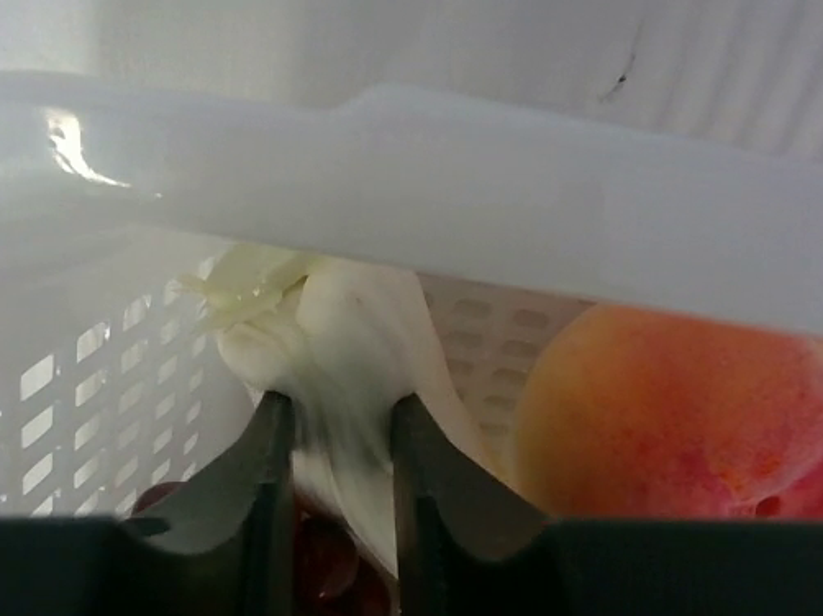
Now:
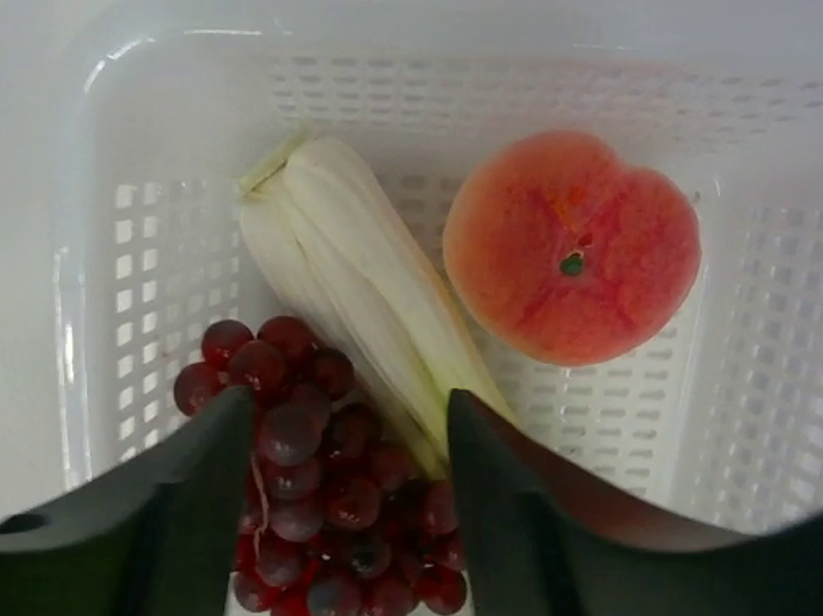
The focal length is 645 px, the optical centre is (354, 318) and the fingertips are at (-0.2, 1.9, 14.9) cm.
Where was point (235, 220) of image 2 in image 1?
[202, 328]
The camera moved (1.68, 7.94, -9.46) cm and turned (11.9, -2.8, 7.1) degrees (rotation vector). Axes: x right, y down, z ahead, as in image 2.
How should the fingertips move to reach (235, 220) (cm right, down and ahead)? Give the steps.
Match in image 1: (202, 328)
Lens distortion: small
Corrected for the turn = (202, 328) rotated by (-11.9, 2.8, -7.1) degrees = (242, 481)
Parallax in y = 481 - 220 = 261 px
Pixels from centre = 481 - 318 = 163 px
Depth = (focal length · move down - pixels from centre · move ahead) / parallax = (645 · 7.94 - 163 · (-9.46)) / 261 = (5121.3 - (-1541.98)) / 261 = 6663.28 / 261 = 25.5 cm
Right of the camera = (x - centre x) · depth / focal length = (235 - 354) · 25.5 / 645 = -4.7 cm
Down from the camera = (y - centre y) · depth / focal length = (220 - 318) · 25.5 / 645 = -3.9 cm
Offset = (right, down, depth) - fingertips = (-4.7, -3.9, 25.5) - (-0.2, 1.9, 14.9) = (-4.5, -5.8, 10.6) cm
Is that point where the fingertips would close? no
